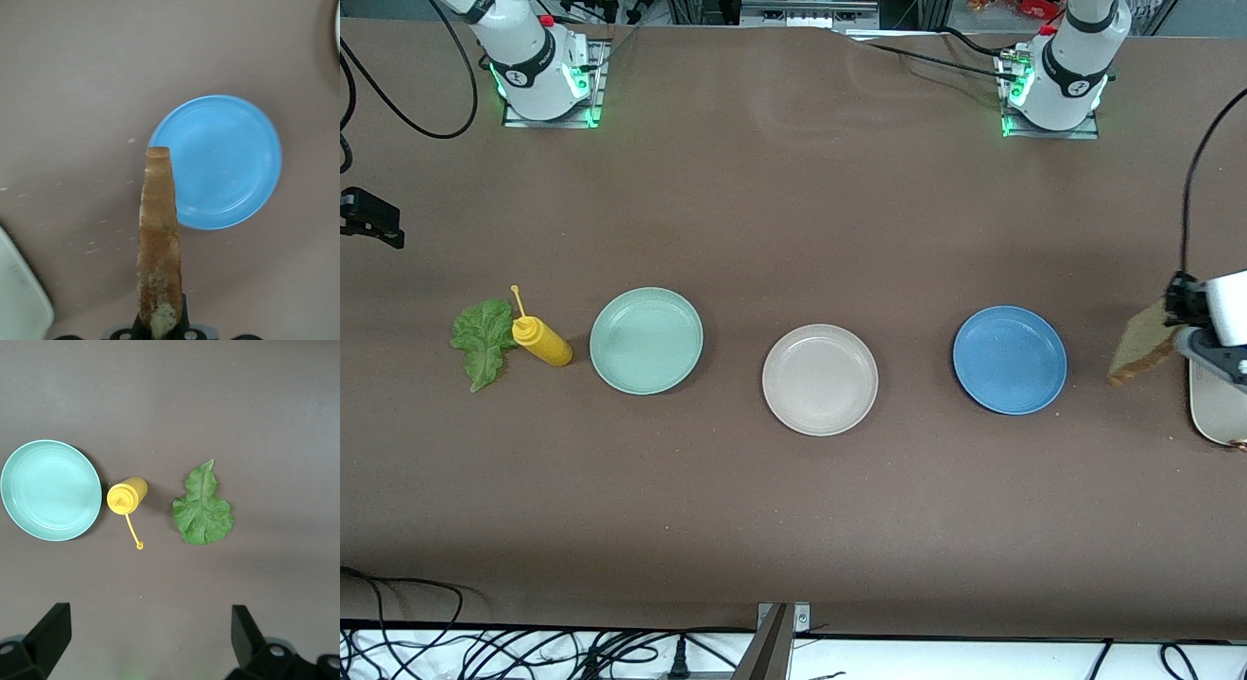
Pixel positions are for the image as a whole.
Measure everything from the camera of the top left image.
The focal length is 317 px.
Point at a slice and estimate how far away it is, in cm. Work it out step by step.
Location: (160, 237)
Edge pixels: (137, 263), (181, 262)
Apparent span = √((181 − 137)² + (263 − 262)²) = 44 px
Actual span ≈ 1.8 cm
Distance = focal length × actual span ÷ apparent span = 317 × 1.8 ÷ 44 = 13.0 cm
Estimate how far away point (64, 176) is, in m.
0.46
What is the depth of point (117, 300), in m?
0.53
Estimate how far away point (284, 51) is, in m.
0.45
